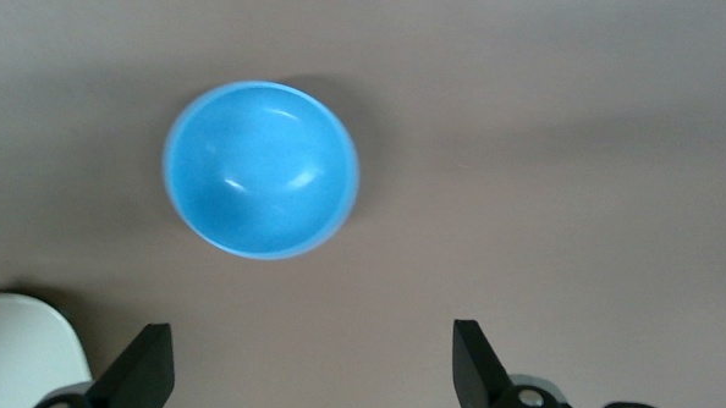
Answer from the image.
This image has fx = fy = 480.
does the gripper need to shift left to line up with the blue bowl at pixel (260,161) yes
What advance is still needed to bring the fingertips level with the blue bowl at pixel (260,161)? The blue bowl at pixel (260,161): 22.4 centimetres.
